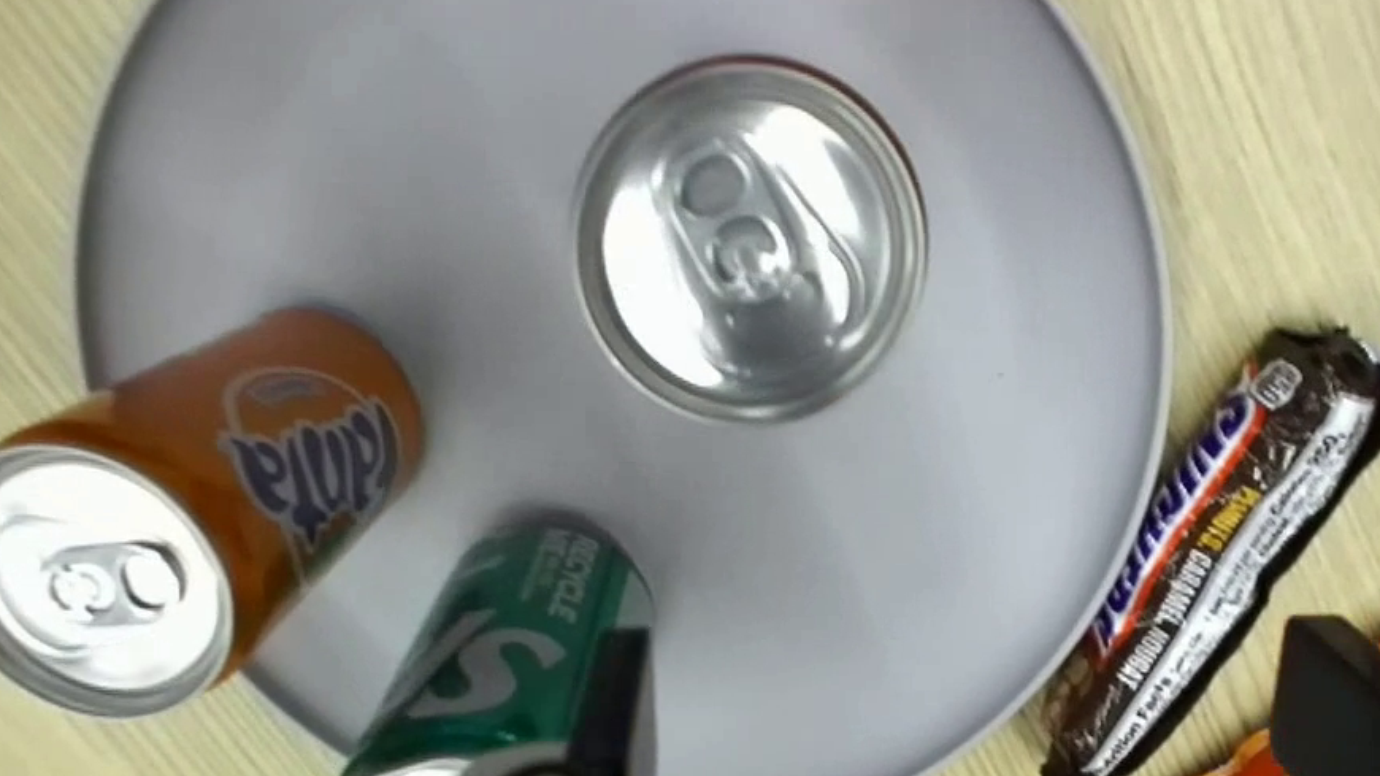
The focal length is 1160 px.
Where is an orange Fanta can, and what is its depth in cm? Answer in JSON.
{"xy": [148, 521], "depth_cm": 20.1}
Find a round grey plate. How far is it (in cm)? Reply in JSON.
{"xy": [352, 119], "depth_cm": 27.0}
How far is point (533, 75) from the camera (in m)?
0.265
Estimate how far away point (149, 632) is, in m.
0.209
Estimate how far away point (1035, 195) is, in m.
0.269
